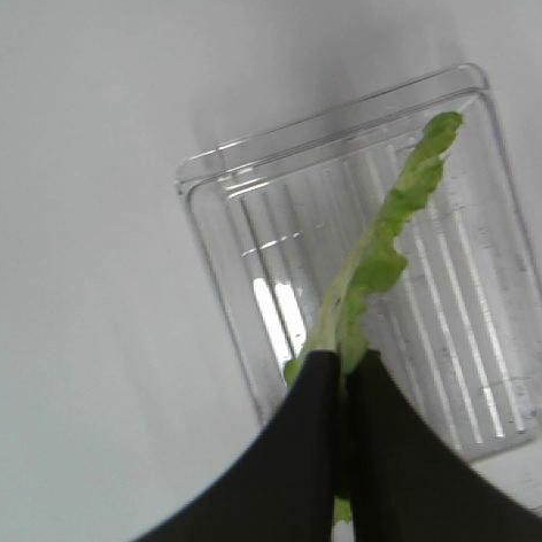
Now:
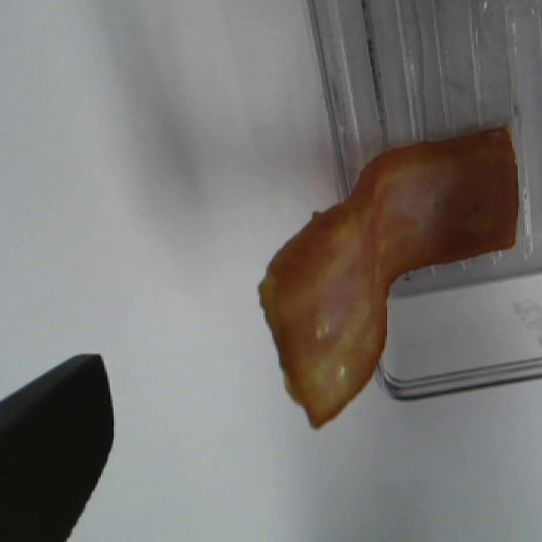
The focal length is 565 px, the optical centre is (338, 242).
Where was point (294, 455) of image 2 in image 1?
out of view
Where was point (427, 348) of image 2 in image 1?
out of view
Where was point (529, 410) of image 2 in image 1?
out of view
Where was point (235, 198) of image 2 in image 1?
[216, 456]
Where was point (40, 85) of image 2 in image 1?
[85, 404]
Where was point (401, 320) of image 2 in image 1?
[343, 528]
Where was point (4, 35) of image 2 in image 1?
[62, 377]
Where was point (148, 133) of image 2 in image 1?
[155, 423]
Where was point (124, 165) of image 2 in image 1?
[140, 446]
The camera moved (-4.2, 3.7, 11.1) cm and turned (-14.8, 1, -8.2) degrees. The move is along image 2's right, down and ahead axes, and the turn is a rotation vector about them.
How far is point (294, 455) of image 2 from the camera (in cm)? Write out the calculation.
In image 1: out of view, so can't triangulate
Estimated depth ≈ 23.2 cm
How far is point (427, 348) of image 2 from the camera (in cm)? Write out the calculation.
In image 1: out of view, so can't triangulate
Estimated depth ≈ 21.8 cm
